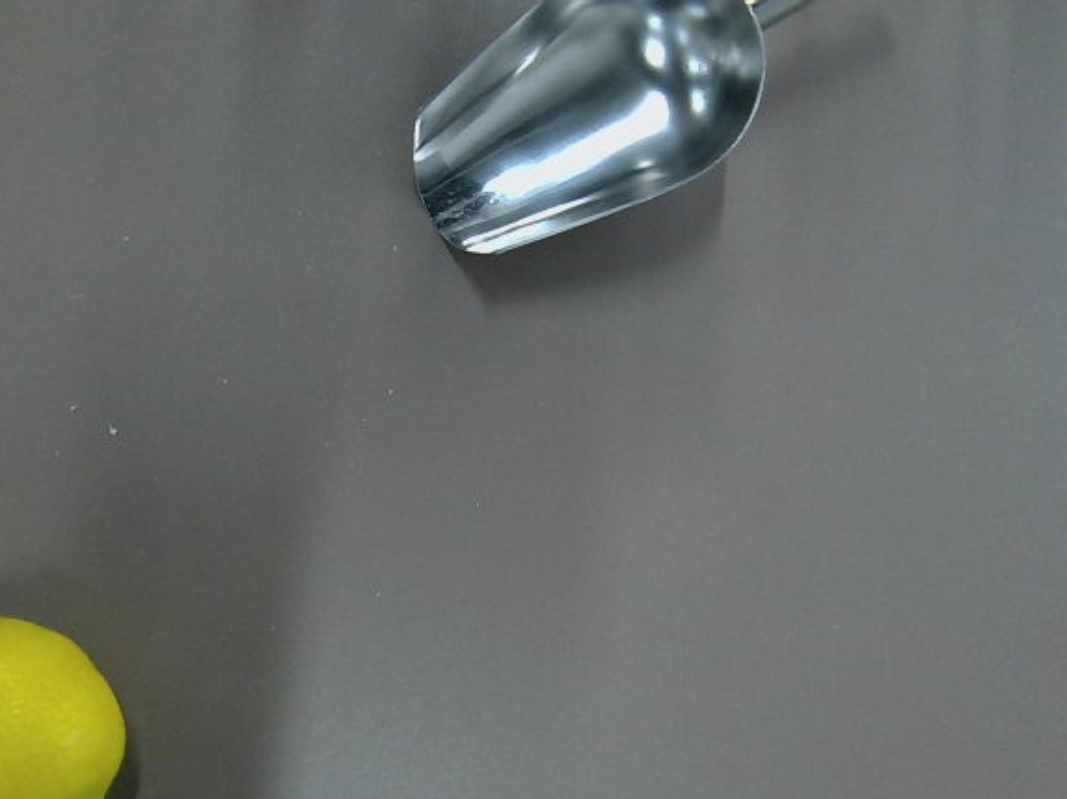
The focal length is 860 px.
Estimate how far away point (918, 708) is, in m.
0.378
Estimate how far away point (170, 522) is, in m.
0.366
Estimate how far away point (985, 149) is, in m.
0.389
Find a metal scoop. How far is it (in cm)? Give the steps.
Position in the image: (602, 103)
Edge pixels: (416, 166), (762, 38)
Apparent span = sqrt((762 - 416)^2 + (166 - 38)^2) = 369 px
True span ≈ 14.7 cm
Depth = focal length * true span / apparent span = 860 * 14.7 / 369 = 34.3 cm
